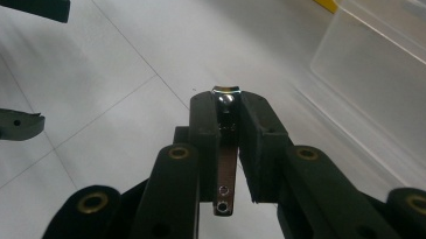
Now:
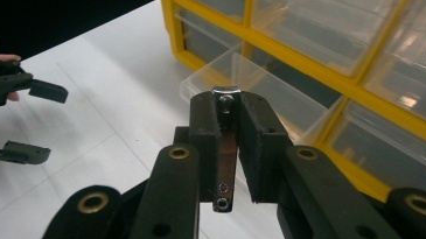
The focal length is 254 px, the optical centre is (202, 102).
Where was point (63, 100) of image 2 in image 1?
[64, 17]
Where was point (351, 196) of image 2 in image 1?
on the gripper
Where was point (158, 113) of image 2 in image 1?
[225, 43]
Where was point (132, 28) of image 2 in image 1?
out of view
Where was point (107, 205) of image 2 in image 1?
on the gripper
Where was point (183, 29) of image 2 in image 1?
out of view
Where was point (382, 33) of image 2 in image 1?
out of view
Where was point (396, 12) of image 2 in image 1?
out of view
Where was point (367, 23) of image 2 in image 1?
out of view
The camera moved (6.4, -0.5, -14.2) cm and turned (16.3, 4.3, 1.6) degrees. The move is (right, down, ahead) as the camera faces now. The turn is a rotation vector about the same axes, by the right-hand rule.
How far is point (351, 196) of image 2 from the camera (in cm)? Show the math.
In image 1: it moves with the camera, so can't triangulate
Estimated depth ≈ 5.5 cm
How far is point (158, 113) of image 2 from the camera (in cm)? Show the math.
In image 1: (225, 43)
Lens distortion: small
Without the rotation = (225, 43) rotated by (-16.3, -4.3, -1.6) degrees = (205, 116)
Shift in x = 205 - 158 = 47 px
Pixels from centre = 205 - 202 = 3 px
Depth = (focal length * move right - pixels from centre * move ahead) / shift = (254 * 6.4 - 3 * (-14.2)) / 47 = (1625.6 - (-42.6)) / 47 = 1668.2 / 47 = 35.5 cm
